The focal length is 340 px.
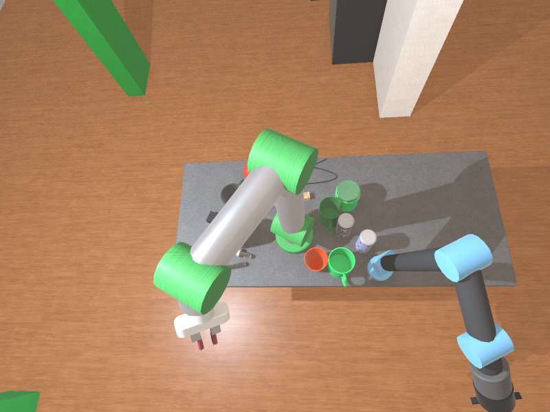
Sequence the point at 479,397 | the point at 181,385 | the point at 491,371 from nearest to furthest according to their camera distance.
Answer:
the point at 491,371 → the point at 479,397 → the point at 181,385

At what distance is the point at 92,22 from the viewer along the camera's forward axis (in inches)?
82.32

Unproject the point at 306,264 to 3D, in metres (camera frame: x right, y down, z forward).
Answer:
(0.108, 0.197, 1.150)

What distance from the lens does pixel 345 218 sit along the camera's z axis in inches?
44.00

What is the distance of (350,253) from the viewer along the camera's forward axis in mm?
1118

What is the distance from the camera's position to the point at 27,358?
2125mm

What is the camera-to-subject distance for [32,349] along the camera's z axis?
7.019ft

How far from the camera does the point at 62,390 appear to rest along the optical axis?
6.689ft

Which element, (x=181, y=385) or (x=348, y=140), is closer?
(x=181, y=385)

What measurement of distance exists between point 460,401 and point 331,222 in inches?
56.61

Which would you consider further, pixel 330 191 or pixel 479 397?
pixel 330 191

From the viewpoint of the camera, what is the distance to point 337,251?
1160mm

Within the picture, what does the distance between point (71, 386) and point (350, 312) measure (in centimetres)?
173.8

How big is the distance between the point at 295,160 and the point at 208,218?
2.321 ft

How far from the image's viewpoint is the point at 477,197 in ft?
4.045

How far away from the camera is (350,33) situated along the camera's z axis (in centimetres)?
238.3

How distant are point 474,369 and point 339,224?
54.6cm

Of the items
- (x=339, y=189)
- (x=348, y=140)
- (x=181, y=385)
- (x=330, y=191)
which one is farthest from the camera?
(x=348, y=140)

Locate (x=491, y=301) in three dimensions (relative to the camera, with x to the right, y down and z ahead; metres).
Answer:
(1.259, 0.557, 1.968)

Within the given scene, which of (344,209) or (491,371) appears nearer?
(491,371)

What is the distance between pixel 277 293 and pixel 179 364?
71.6cm

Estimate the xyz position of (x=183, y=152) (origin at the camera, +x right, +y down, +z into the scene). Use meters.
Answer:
(-0.684, -0.402, 2.527)

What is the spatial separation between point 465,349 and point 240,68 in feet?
8.497
